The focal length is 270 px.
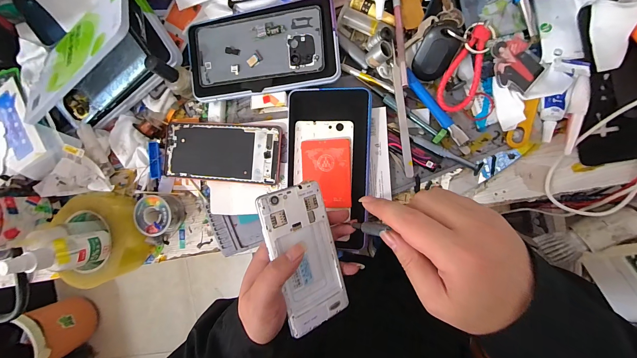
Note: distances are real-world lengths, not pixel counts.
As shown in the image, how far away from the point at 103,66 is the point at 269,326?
1.195ft

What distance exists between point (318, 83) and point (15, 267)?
1.193 ft

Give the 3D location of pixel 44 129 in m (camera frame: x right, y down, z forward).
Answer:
(-0.363, -0.065, 0.359)

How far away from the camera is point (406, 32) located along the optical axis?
31.6 centimetres

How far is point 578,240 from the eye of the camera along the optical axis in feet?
1.093

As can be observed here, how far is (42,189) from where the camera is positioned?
367 millimetres

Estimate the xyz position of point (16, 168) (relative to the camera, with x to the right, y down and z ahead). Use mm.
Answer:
(-404, -14, 364)

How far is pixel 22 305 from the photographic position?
0.440 meters

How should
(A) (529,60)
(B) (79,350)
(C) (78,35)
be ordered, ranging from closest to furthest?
1. (A) (529,60)
2. (C) (78,35)
3. (B) (79,350)

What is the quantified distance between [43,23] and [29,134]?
147mm

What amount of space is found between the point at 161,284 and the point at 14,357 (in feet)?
1.897

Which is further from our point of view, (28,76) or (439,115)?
(28,76)

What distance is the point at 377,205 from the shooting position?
21.7 centimetres

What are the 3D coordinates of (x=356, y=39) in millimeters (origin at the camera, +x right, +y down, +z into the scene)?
(47, -175, 340)

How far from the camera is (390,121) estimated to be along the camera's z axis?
0.336 m

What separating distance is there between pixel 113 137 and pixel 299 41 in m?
0.285

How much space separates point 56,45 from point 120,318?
1.374 m

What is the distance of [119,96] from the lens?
35.4cm

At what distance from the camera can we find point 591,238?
1.066ft

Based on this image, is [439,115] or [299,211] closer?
[299,211]

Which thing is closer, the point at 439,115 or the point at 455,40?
the point at 455,40

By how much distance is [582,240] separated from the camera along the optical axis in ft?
1.081

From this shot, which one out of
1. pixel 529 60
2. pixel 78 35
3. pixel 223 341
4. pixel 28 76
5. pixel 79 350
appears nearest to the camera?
pixel 223 341
